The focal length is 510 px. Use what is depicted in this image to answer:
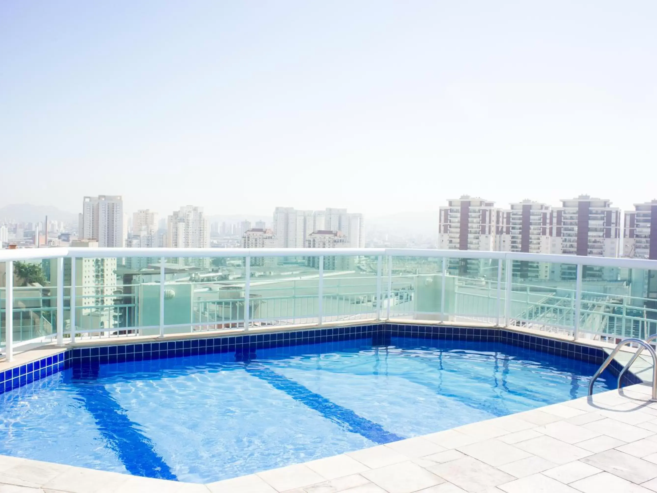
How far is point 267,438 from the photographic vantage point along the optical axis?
397cm

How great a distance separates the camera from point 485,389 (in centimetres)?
551

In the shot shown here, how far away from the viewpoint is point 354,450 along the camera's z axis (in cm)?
345

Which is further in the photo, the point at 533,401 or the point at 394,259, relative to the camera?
the point at 394,259

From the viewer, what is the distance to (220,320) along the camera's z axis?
23.2 ft

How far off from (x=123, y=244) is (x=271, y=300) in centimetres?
3649

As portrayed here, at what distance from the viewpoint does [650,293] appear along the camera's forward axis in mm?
6352

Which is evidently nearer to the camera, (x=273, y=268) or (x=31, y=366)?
(x=31, y=366)

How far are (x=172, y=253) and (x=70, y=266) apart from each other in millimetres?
1184

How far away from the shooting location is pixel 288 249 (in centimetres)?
710

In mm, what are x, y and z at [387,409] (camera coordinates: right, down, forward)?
(552, 1523, 4745)

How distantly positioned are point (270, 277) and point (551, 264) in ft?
13.1

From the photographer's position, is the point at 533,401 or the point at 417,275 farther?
the point at 417,275

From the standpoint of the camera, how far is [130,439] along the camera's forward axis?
390cm

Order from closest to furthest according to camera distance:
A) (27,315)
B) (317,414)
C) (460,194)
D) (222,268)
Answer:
(317,414) → (27,315) → (222,268) → (460,194)

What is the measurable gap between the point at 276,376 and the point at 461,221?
59641mm

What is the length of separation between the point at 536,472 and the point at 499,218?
6031 centimetres

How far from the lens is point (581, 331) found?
23.1ft

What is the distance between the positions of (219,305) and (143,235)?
43765mm

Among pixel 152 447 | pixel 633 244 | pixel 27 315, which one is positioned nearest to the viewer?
pixel 152 447

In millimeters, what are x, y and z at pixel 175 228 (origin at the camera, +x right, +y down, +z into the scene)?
(-15255, -1776, 49941)

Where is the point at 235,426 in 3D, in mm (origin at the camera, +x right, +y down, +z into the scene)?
(-782, 1508, 4228)

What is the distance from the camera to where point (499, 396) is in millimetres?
5258
